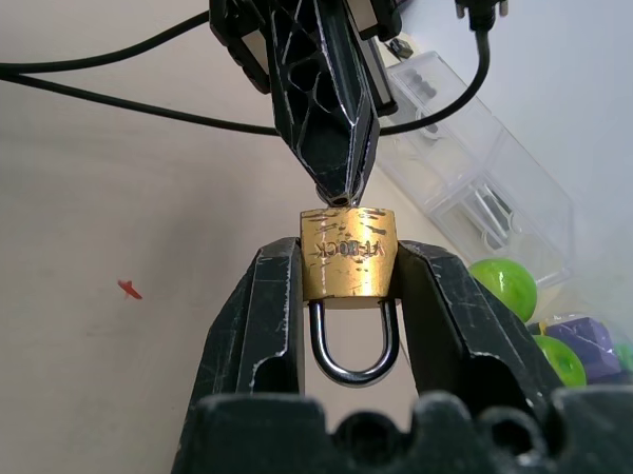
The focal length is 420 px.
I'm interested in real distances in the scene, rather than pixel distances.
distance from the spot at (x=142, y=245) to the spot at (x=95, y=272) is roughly 1.4 inches
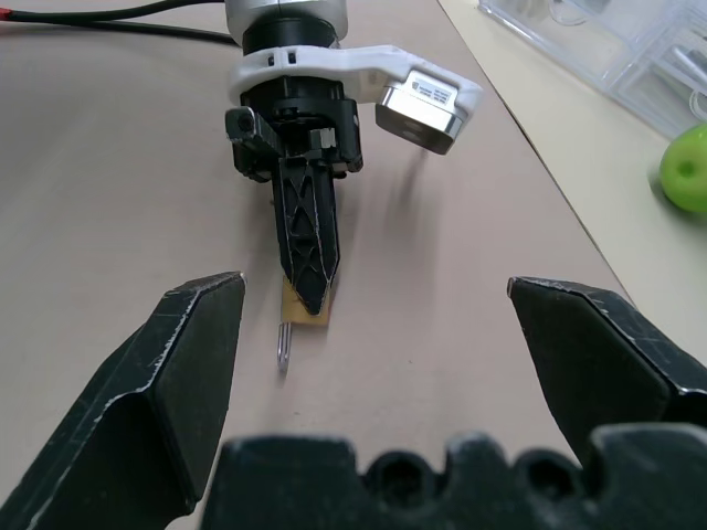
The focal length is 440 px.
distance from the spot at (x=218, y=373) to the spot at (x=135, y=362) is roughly 0.9 inches
